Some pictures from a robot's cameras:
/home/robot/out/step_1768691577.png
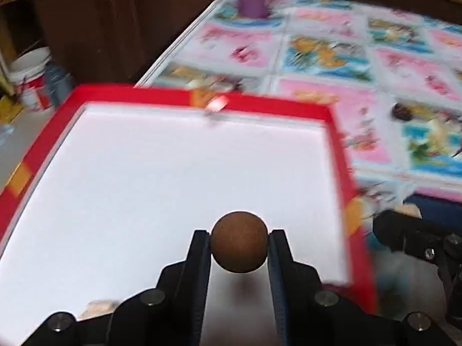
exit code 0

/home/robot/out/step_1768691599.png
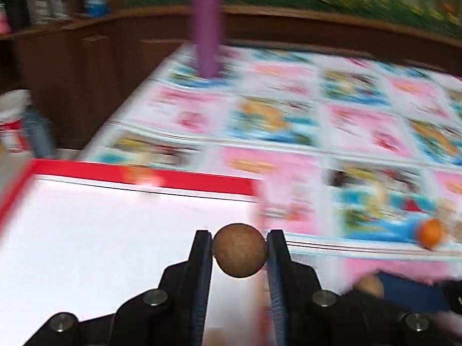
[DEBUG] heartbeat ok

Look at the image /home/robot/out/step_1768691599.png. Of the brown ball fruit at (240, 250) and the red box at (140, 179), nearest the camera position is the brown ball fruit.
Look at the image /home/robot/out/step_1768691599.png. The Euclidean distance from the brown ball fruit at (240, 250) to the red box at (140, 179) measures 9 inches.
